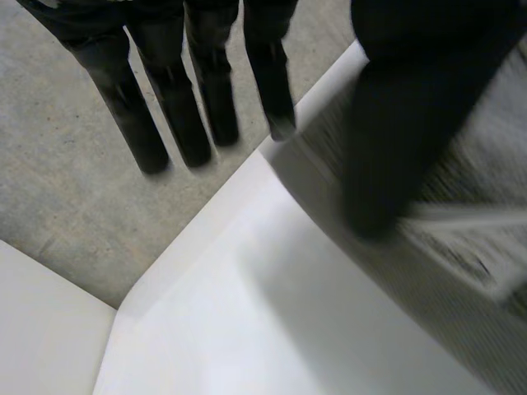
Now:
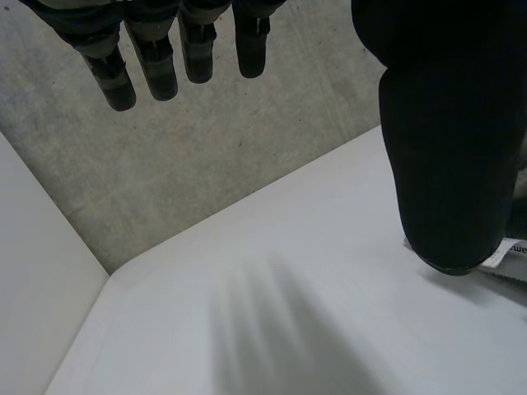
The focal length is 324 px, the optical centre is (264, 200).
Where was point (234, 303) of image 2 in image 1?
[294, 291]
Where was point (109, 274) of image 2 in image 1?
[115, 308]
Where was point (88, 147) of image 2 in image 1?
[27, 162]
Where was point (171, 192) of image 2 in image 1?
[154, 184]
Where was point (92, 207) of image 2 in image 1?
[64, 235]
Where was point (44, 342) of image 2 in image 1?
out of view
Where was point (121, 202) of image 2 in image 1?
[97, 216]
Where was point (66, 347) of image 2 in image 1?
out of view
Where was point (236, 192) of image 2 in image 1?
[233, 156]
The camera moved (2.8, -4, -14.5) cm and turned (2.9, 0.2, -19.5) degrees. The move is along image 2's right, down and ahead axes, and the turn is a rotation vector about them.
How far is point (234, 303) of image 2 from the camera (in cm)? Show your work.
In image 1: (294, 291)
Lens distortion: small
Corrected for the turn = (294, 291) rotated by (-2.9, -0.2, 19.5) degrees = (258, 313)
Parallax in x = 258 − 234 = 24 px
Pixels from centre = 258 − 264 = -6 px
Depth = (focal length × move right − pixels from centre × move ahead) ÷ parallax = (324 × 2.8 − (-6) × (-14.5)) ÷ 24 = (907.2 − 87) ÷ 24 = 820.2 ÷ 24 = 34.2 cm
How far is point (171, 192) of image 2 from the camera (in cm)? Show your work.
In image 1: (154, 184)
Lens distortion: small
Corrected for the turn = (154, 184) rotated by (-2.9, -0.2, 19.5) degrees = (162, 164)
Parallax in y = 164 − 192 = -28 px
Pixels from centre = 164 − 200 = -36 px
Depth = (focal length × move down − pixels from centre × move ahead) ÷ parallax = (324 × (-4) − (-36) × (-14.5)) ÷ (-28) = (-1296 − 522) ÷ (-28) = -1818 ÷ (-28) = 64.9 cm
